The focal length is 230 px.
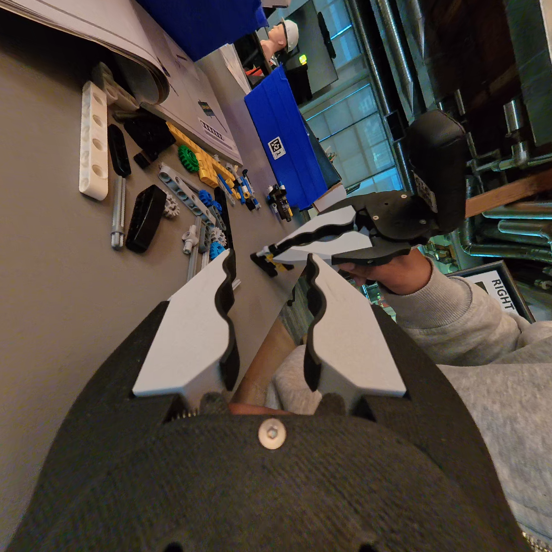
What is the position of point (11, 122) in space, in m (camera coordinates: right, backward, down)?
(-0.101, -0.088, -0.058)

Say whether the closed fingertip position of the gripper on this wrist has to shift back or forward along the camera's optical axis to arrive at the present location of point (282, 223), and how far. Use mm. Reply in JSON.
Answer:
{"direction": "forward", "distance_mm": 309}

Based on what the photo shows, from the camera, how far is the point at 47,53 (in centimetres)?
11.2

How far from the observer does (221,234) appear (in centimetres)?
19.8

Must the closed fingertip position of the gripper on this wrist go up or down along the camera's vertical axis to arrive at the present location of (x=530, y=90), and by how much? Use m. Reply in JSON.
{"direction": "up", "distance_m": 1.547}

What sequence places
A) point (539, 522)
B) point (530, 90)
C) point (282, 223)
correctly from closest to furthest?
1. point (539, 522)
2. point (282, 223)
3. point (530, 90)

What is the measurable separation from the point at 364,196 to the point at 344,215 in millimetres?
35

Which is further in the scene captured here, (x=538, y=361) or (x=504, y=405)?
(x=538, y=361)

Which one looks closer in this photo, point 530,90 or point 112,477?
point 112,477

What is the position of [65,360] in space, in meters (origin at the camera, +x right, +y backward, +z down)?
(-0.072, -0.079, 0.029)

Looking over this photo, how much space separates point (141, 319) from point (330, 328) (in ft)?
0.288

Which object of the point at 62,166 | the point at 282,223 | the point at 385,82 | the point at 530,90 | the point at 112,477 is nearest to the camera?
the point at 112,477

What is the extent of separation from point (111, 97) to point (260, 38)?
17.139 feet

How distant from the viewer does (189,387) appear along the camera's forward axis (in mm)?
63

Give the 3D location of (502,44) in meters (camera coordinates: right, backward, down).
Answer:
(2.491, -2.545, -2.545)

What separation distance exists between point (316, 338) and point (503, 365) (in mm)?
265

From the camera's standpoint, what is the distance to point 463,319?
26.8 centimetres

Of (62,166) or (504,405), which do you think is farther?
(504,405)

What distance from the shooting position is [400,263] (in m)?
0.266

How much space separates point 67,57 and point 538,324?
481mm

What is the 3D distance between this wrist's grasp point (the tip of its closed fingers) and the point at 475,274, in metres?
0.848

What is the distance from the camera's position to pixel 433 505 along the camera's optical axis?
0.041 m

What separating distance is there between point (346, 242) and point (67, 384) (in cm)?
22.2

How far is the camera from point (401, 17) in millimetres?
3609

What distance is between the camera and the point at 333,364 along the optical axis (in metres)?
0.069

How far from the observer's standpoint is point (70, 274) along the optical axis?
3.51 inches

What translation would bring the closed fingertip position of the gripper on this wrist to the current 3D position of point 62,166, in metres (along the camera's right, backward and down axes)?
(-0.092, 0.052, -0.033)
